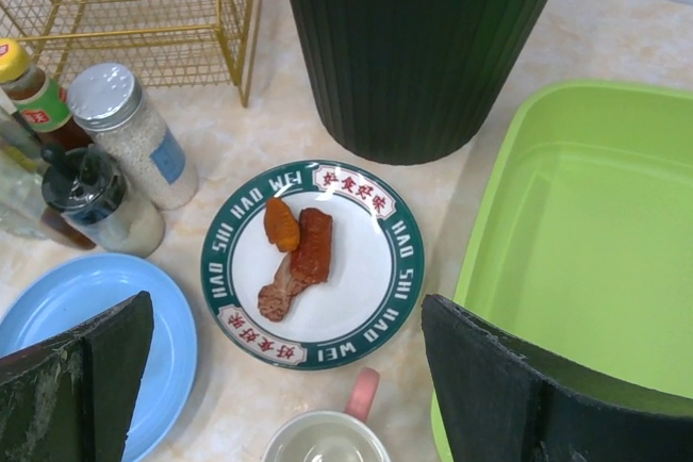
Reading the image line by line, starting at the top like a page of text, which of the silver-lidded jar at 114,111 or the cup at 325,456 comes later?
The cup.

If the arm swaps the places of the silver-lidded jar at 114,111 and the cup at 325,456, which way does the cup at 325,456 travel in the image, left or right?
Left.

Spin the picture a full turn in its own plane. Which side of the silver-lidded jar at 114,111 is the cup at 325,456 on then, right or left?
Right.

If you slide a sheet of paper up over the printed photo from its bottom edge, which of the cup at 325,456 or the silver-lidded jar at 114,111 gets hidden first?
The cup.

